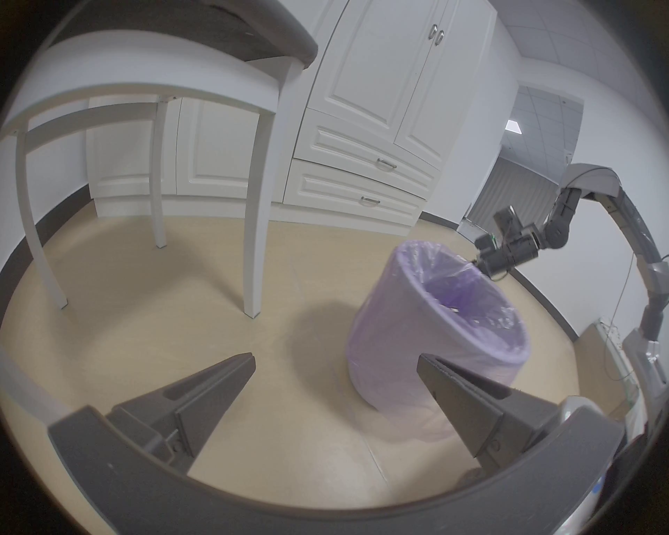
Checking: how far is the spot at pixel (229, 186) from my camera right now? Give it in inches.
21.8
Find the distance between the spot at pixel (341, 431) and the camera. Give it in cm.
22.5
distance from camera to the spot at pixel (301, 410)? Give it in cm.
23.6
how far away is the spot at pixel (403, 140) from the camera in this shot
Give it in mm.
668
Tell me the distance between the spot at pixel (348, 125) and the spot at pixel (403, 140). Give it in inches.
11.0
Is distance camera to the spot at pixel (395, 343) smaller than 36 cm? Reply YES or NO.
YES
